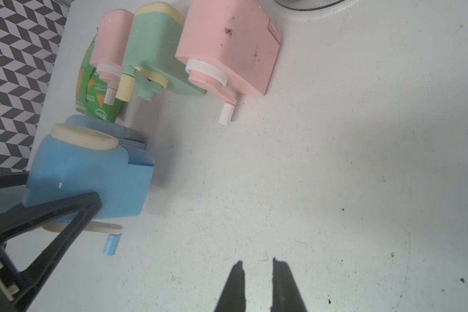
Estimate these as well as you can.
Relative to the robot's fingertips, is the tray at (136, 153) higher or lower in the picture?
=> Higher.
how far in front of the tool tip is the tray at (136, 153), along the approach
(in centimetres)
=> About 14.5 centimetres.
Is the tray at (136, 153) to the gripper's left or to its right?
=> Left.
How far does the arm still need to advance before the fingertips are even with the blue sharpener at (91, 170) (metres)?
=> About 0.107 metres.
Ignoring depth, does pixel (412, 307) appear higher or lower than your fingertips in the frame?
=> Lower.
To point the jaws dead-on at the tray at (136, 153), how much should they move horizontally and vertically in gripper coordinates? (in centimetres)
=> 10.8 centimetres to the left / 4.0 centimetres down.
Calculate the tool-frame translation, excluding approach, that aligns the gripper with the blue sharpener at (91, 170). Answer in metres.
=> 0.131 metres to the left / 0.033 metres down.
